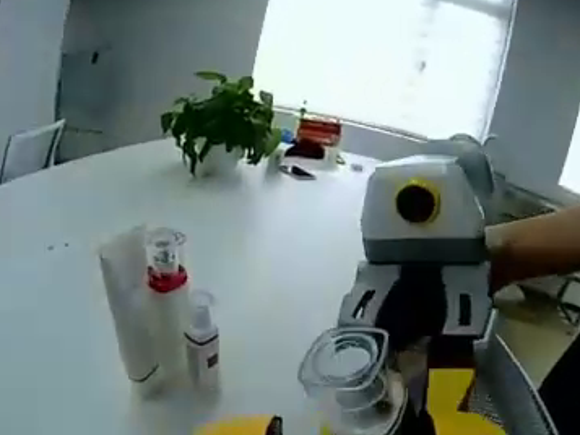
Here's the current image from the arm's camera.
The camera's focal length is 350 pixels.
The camera is separated from the surface at (59, 156) by 3.2 meters.
The camera is separated from the surface at (64, 372) by 0.3 meters.
The camera is separated from the surface at (475, 98) by 2.1 meters.
